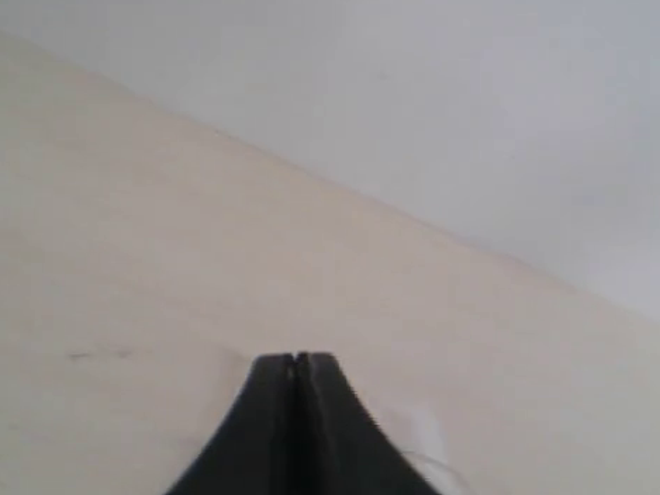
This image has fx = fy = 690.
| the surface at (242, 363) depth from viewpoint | 0.43 m. |
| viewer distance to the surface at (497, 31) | 0.64 m. |
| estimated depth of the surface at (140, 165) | 0.57 m. |
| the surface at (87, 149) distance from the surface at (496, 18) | 0.38 m. |
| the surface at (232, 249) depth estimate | 0.53 m. |
